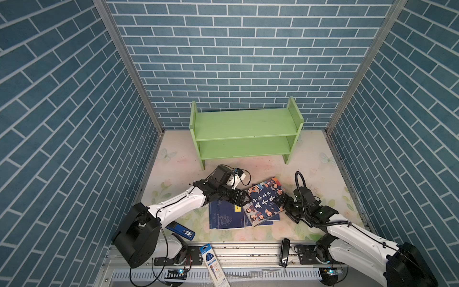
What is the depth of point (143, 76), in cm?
98.4
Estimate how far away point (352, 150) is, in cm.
103.0
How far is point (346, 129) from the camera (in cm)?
109.5
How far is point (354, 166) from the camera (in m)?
1.015
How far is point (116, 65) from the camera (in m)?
0.836
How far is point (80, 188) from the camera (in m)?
0.640
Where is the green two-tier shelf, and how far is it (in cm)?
(221, 135), 82.9 cm
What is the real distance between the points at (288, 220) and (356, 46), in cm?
91.0
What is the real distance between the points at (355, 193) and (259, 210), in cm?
58.2
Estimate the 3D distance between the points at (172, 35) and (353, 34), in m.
0.853
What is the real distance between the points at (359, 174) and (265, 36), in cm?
87.3
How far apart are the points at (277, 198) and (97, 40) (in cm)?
102.3
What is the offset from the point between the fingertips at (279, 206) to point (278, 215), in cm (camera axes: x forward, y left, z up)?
-1.8, 1.1, -3.9
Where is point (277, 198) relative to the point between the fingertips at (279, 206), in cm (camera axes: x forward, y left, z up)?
-3.7, 1.8, 5.1
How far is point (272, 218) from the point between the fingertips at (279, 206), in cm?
7.2
